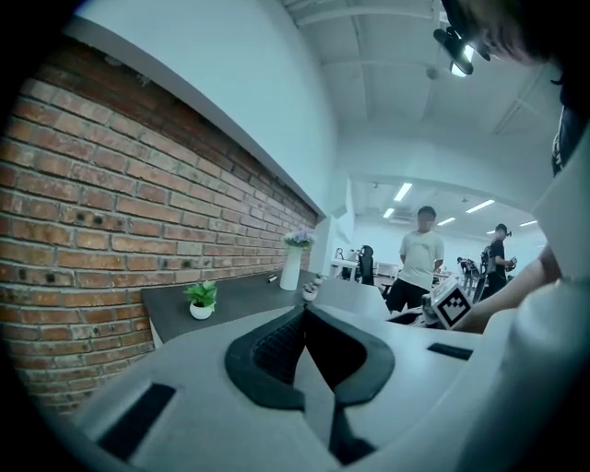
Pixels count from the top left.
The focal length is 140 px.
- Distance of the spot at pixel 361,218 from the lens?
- 554.3cm
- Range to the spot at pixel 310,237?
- 66.2cm
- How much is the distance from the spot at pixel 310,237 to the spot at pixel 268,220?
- 39.9cm
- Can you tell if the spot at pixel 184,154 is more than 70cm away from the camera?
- no
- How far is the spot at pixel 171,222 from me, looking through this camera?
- 40.1cm
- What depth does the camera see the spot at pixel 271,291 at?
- 64.2cm
